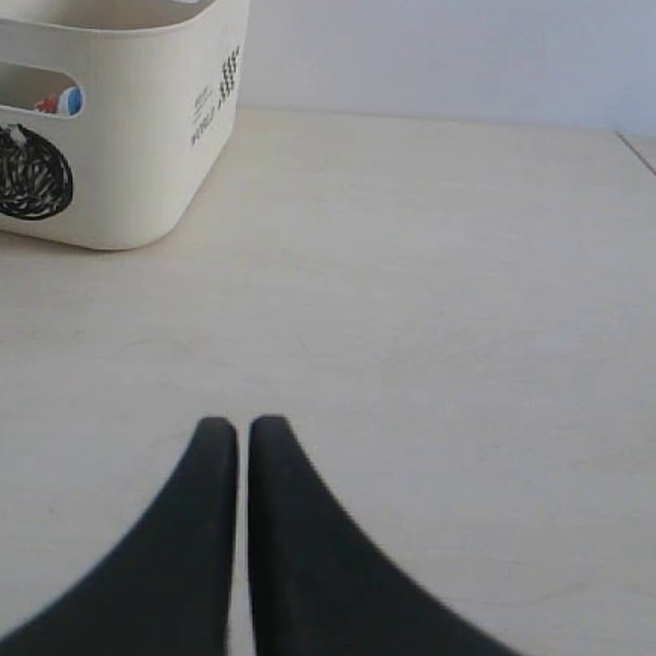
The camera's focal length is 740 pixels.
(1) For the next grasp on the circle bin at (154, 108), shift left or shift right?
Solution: Left.
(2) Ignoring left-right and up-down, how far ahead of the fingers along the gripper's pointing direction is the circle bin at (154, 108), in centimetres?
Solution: 31.1 centimeters.
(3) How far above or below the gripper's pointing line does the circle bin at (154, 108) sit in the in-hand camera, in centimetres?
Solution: Up by 1.3 centimeters.
